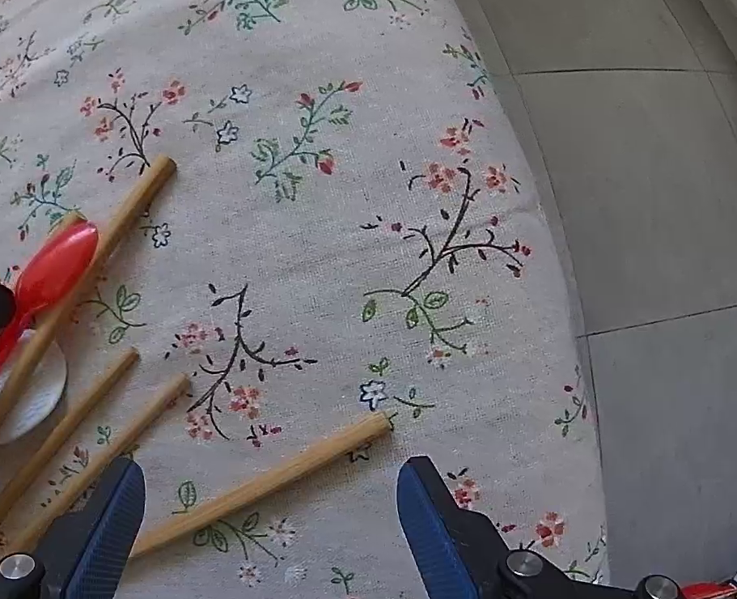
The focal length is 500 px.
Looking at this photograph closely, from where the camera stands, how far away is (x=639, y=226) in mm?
490

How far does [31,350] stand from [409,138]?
6.53 inches

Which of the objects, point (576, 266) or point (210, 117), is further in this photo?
point (576, 266)

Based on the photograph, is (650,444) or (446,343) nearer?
(446,343)

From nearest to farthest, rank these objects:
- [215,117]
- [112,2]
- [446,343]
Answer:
[446,343]
[215,117]
[112,2]

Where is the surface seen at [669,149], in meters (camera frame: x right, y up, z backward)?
(0.367, 0.181, -0.496)

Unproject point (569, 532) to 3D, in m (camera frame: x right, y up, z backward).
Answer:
(0.072, -0.076, -0.147)

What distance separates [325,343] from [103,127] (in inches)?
5.47

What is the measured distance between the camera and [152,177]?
176 millimetres

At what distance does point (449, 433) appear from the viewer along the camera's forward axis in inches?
6.15

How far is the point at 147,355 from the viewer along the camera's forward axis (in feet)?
0.556

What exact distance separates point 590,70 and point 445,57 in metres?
0.467

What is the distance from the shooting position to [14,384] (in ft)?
0.530

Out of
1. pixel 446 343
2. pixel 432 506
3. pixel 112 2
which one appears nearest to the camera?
pixel 432 506

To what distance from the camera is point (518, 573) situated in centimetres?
7.3

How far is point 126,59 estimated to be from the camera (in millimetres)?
192

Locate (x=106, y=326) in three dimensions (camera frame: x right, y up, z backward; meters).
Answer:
(-0.101, -0.009, -0.173)

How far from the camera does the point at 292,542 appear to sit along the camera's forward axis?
15.5cm

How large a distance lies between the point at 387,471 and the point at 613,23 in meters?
0.654

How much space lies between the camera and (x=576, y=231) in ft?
1.635

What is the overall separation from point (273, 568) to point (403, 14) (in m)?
0.218

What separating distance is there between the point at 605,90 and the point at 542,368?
0.510 m

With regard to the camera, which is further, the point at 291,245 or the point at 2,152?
the point at 2,152
